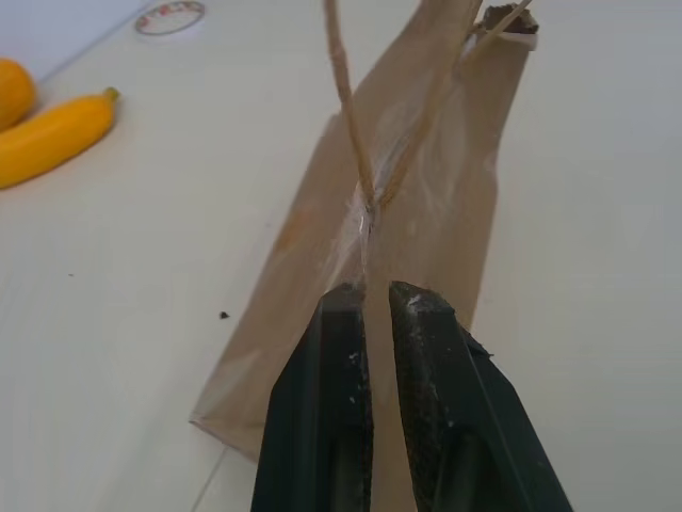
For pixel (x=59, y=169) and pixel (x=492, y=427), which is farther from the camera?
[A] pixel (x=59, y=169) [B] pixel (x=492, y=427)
[A]
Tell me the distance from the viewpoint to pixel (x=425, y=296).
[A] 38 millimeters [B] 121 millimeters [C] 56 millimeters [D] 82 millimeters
[D]
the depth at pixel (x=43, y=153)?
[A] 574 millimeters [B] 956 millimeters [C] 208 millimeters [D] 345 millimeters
[D]
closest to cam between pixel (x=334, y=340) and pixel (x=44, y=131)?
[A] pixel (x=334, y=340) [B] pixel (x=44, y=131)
[A]
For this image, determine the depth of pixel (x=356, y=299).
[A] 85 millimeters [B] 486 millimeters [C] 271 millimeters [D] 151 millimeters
[A]
